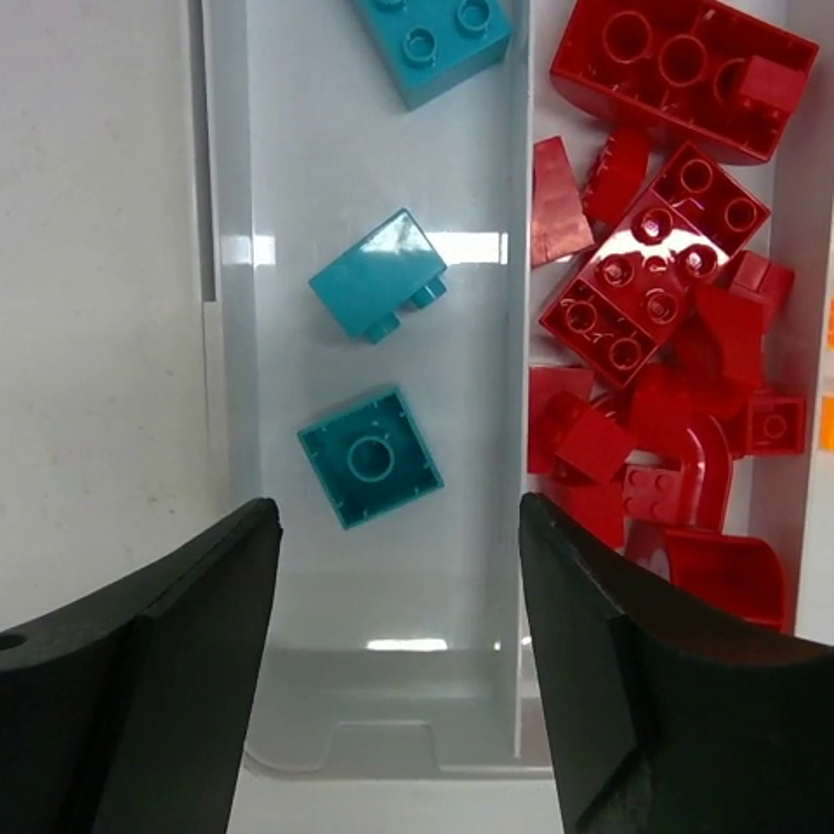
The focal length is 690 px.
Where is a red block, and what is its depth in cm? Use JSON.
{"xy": [560, 226], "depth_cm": 19.1}
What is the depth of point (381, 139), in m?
0.202
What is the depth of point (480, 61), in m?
0.189
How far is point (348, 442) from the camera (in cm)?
19.7
